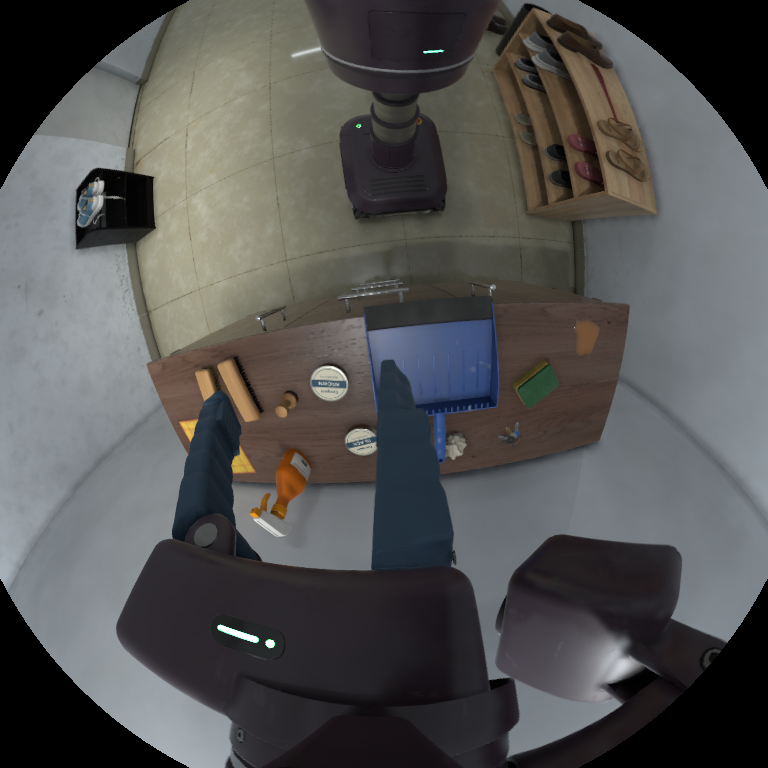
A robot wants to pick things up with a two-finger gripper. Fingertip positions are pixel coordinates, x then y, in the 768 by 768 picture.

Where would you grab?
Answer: [[311, 370], [351, 389]]

